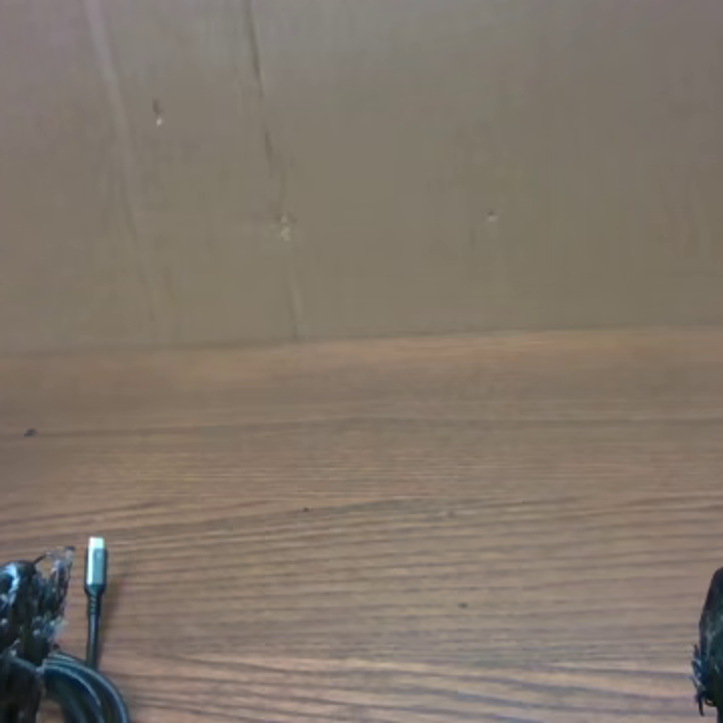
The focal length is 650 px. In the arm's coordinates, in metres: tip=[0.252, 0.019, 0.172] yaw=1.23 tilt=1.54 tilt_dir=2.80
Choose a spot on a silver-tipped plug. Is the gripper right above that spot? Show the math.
Silver-tipped plug: pixel (95, 563)
Going straight down, the gripper lands: below the picture
Gap right in the picture ≈ -0.177 m
Gap up in the picture ≈ 0.198 m
Picture right, in the arm's axes = (cos(yaw), sin(yaw)) = (cos(1.23), sin(1.23)) = (0.334, 0.942)
Picture up, in the arm's axes = (-sin(yaw), cos(yaw)) = (-0.942, 0.334)
Move = gap right · picture right + gap up · picture up = -0.177 · (0.334, 0.942) + 0.198 · (-0.942, 0.334) = (-0.246, -0.101) m
Target = tip + move = (0.252, 0.019) + (-0.246, -0.101) = (0.006, -0.082) m
Distance to move = √((-0.246)² + (-0.101)²) = 0.266 m
Lined up (within 0.02 m)? 0.266 ≥ 0.02, so no
